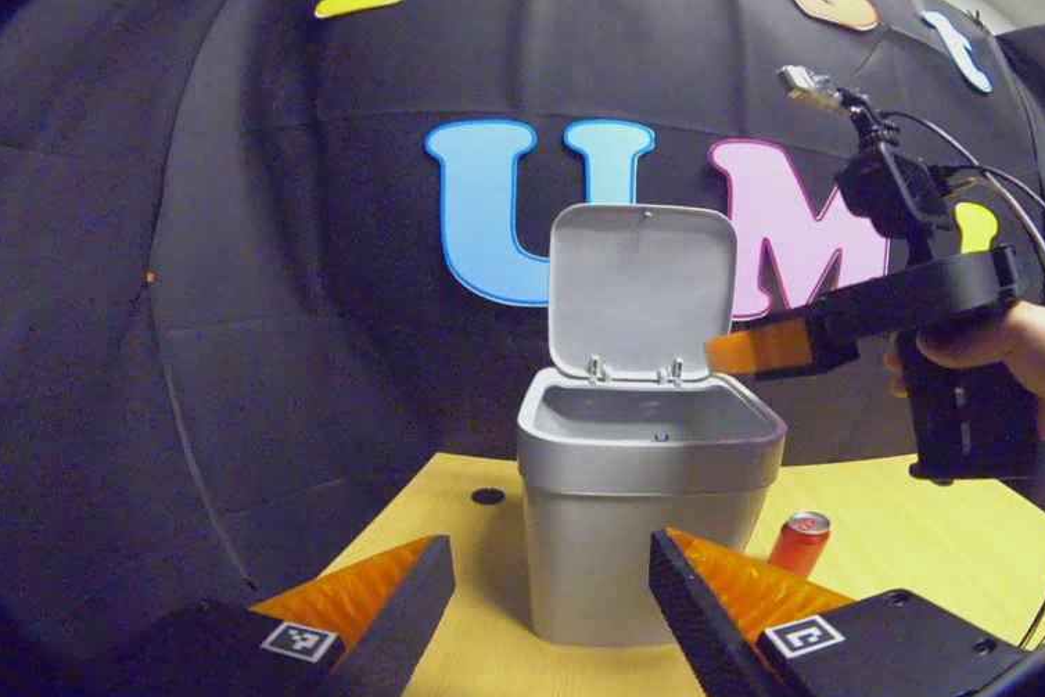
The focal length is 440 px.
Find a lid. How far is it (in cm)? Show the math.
Pixel: (639, 255)
Edges: (550, 290), (732, 295)
Size in the image = √((732 − 550)² + (295 − 290)²) = 182 px
Physical size ≈ 19.9 cm
Distance = focal length × physical size / size in the image = 440 × 19.9 / 182 = 48.1 cm
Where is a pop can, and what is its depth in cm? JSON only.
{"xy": [800, 543], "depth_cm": 40.0}
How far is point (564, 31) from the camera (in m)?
0.543
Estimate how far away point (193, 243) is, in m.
0.531
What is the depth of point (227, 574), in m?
0.529
